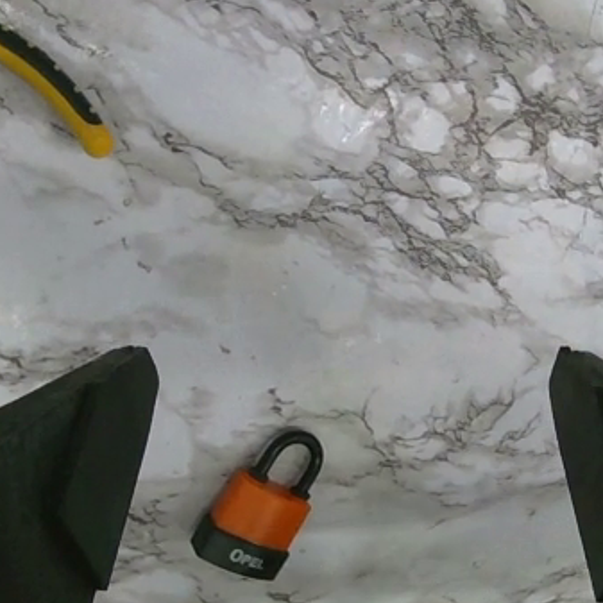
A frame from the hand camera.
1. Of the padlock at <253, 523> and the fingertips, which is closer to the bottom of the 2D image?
the padlock at <253, 523>
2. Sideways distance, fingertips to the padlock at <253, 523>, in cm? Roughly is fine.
5 centimeters left
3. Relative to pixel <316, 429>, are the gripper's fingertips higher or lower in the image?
higher
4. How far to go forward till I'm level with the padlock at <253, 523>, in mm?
42 millimeters
